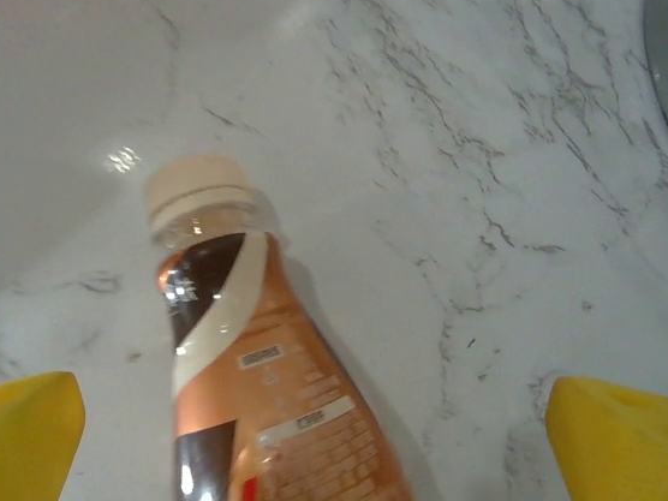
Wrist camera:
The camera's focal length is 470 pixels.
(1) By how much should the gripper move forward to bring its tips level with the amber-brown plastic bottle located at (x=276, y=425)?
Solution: 0.6 cm.
